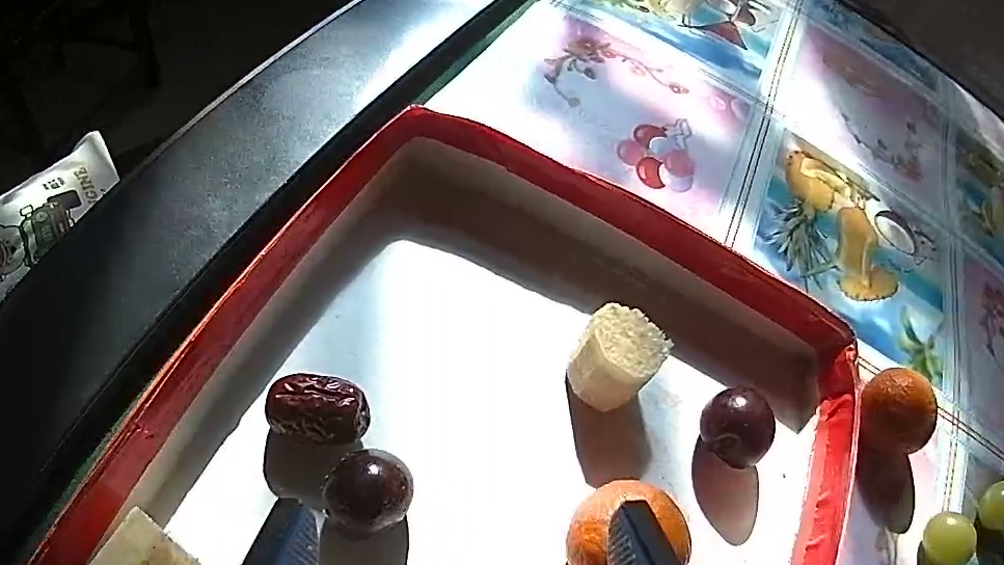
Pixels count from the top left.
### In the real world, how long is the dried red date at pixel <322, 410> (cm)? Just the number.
3.2

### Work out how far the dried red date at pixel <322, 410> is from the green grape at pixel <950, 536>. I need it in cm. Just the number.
24.5

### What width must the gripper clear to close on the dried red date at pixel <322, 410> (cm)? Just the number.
2.0

